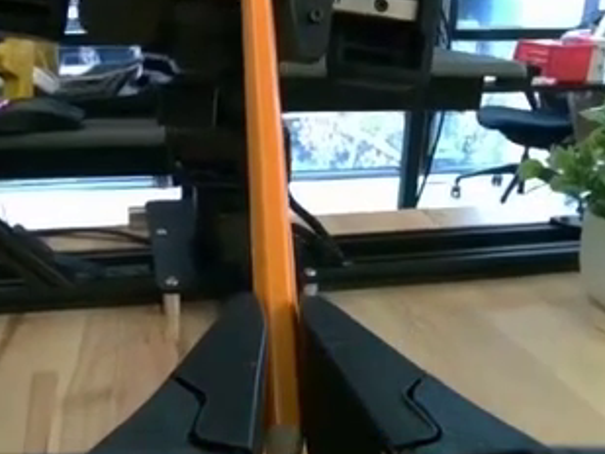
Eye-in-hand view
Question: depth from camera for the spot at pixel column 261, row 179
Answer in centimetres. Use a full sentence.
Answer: By my estimate, the spot at pixel column 261, row 179 is 11.7 centimeters from the camera.

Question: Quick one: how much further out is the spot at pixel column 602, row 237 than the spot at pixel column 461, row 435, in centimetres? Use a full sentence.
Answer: How much farther the spot at pixel column 602, row 237 is than the spot at pixel column 461, row 435 from the camera: 43.7 centimeters.

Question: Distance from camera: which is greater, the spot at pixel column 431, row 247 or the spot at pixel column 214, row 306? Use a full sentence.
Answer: Between the spot at pixel column 431, row 247 and the spot at pixel column 214, row 306, the object deeper in the scene is the spot at pixel column 431, row 247.

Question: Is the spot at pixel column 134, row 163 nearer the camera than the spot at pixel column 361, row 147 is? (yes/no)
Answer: yes

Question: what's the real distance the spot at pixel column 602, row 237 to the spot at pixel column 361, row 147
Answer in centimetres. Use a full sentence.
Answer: A straight line from the spot at pixel column 602, row 237 to the spot at pixel column 361, row 147 would be 275.5 centimeters long.

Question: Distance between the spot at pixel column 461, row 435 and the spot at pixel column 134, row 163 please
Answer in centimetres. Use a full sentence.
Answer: The distance separating the spot at pixel column 461, row 435 and the spot at pixel column 134, row 163 is roughly 73.3 centimeters.

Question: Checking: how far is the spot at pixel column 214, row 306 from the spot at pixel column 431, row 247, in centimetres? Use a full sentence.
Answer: A string stretched from the spot at pixel column 214, row 306 to the spot at pixel column 431, row 247 would measure 21.0 centimeters.

